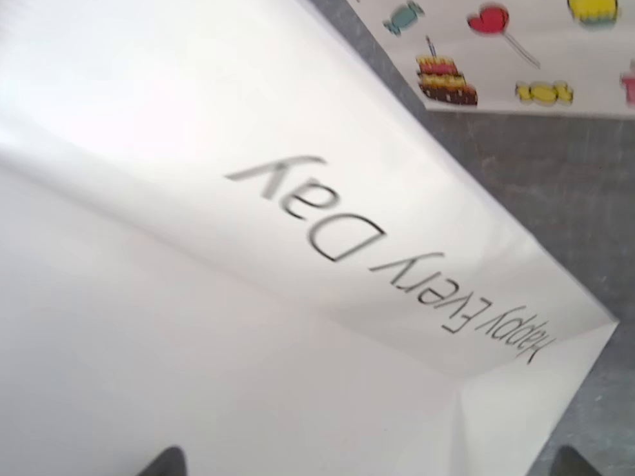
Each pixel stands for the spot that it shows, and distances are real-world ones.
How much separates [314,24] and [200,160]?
43mm

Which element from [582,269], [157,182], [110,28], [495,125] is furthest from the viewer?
[495,125]

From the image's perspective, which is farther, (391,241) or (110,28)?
(391,241)

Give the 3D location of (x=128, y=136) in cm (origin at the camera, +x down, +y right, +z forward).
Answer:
(-2.3, -4.4, 10.9)

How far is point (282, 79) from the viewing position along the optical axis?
4.17 inches

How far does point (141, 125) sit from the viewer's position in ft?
0.35

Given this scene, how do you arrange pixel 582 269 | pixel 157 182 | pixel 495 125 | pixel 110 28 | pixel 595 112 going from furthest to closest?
pixel 495 125
pixel 595 112
pixel 582 269
pixel 157 182
pixel 110 28

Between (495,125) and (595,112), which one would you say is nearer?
(595,112)

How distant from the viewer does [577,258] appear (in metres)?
0.25

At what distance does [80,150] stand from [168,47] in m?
0.03

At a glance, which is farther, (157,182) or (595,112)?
(595,112)

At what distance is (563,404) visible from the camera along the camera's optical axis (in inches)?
8.89

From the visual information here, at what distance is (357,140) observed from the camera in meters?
0.12

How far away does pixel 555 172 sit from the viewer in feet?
0.91

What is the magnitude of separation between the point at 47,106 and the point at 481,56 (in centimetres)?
25.7

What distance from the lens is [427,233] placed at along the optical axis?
5.20 inches

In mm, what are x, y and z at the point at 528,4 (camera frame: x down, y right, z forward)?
(-115, 112, 217)

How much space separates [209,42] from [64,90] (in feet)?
0.10

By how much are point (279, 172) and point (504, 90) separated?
0.790ft

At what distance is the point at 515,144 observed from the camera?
30.5 cm

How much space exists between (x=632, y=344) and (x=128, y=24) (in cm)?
25.9

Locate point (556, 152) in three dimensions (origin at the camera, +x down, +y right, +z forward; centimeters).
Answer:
(-5.5, 16.5, 28.1)

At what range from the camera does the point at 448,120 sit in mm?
357
